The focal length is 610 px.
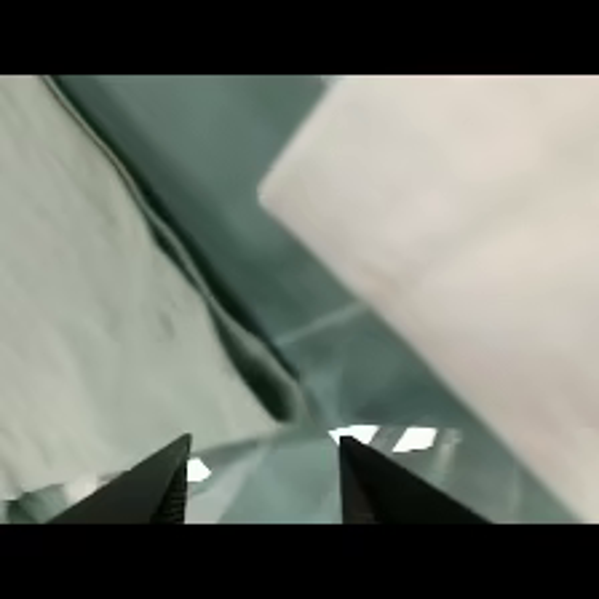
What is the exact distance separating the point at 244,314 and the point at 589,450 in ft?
0.315

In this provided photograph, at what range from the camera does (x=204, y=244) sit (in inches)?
6.90

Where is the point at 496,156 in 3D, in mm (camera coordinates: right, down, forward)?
(43, -32, 112)

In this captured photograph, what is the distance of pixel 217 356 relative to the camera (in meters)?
0.203

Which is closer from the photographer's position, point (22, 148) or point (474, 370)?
point (474, 370)

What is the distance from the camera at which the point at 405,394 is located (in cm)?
16.4

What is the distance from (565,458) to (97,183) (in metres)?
0.149

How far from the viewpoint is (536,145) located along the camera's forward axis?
108 mm

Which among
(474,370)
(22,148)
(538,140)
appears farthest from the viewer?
(22,148)

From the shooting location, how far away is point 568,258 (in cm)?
11.6

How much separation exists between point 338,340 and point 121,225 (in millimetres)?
78

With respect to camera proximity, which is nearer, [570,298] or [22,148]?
[570,298]

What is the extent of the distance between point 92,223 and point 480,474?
141 millimetres

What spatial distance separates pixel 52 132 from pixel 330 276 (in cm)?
9.8

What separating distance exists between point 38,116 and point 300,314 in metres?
0.099

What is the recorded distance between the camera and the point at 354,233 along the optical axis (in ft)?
0.466

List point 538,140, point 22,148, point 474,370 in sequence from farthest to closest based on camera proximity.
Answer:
point 22,148, point 474,370, point 538,140

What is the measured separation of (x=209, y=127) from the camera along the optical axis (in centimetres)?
14.7

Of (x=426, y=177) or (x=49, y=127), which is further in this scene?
(x=49, y=127)

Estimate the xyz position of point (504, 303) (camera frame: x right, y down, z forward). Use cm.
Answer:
(5.2, -0.6, 13.0)

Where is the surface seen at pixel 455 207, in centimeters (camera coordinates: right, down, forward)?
(3.9, -2.5, 12.3)

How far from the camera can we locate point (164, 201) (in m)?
0.174

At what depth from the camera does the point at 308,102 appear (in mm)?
128
